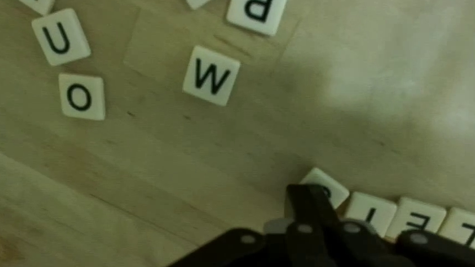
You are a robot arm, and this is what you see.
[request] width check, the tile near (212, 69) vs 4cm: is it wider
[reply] No
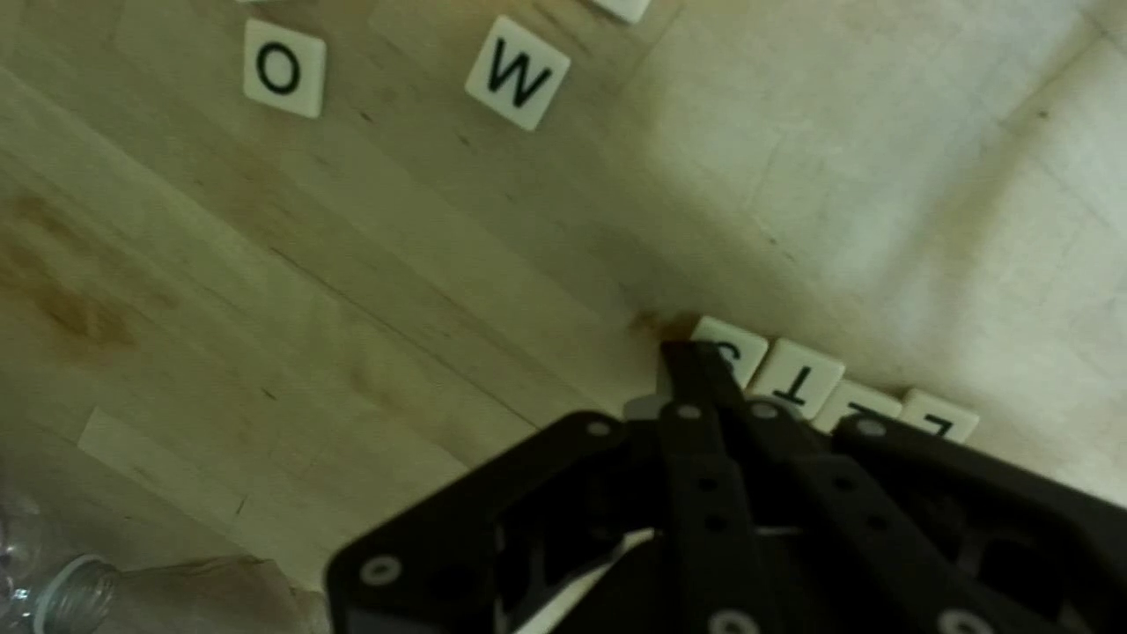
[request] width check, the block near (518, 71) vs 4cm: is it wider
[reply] No
